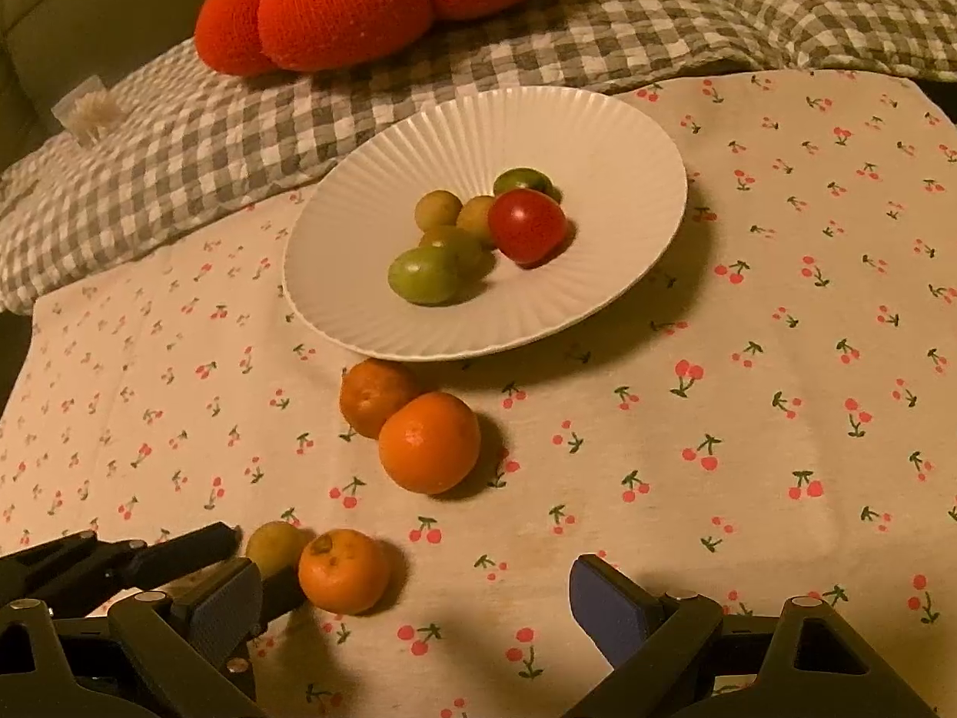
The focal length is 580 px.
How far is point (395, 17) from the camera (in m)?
0.317
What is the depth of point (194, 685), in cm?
6.6
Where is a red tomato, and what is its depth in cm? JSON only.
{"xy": [524, 221], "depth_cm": 26.0}
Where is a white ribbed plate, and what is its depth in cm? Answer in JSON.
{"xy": [618, 171], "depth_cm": 26.5}
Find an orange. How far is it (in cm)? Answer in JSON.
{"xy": [430, 439], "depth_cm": 21.7}
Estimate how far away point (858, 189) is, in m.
0.227
